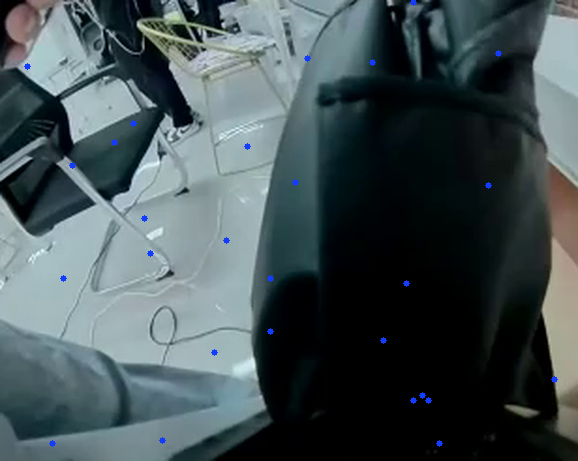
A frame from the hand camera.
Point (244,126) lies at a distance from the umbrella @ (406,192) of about 1684 mm.
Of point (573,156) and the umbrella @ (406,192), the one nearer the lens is the umbrella @ (406,192).
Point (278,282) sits 74 mm from the camera.
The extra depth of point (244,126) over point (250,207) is 411 mm.
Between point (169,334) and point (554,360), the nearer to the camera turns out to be point (554,360).
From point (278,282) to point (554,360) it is 308 mm.
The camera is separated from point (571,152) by 136 mm.
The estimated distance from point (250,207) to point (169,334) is 559 mm.
